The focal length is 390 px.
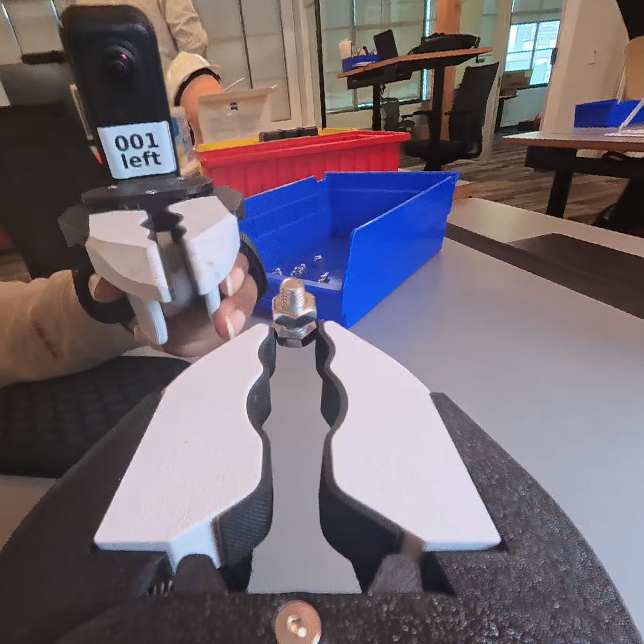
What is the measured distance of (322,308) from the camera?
384 millimetres

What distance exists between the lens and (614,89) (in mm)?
4663

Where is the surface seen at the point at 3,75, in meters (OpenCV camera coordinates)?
(-4.005, -3.055, 4.883)

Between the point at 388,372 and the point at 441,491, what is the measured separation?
3.7 cm

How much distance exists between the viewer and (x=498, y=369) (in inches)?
12.78

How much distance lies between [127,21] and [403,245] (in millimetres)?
318

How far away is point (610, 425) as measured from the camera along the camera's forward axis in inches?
10.33

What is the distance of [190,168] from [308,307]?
3.512 ft

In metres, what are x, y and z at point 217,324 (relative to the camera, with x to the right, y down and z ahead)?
(-0.051, 0.002, 0.186)

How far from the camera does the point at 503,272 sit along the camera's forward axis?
1.635 feet

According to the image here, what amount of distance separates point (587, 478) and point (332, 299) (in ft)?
0.750

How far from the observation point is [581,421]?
268mm

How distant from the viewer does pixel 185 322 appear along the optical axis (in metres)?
0.228

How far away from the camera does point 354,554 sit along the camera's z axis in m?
0.071

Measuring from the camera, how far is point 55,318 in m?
0.305

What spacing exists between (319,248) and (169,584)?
0.592 m

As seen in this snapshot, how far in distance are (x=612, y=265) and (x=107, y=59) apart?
0.537 metres

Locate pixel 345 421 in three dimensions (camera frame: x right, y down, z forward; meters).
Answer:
(0.005, 0.022, 0.086)
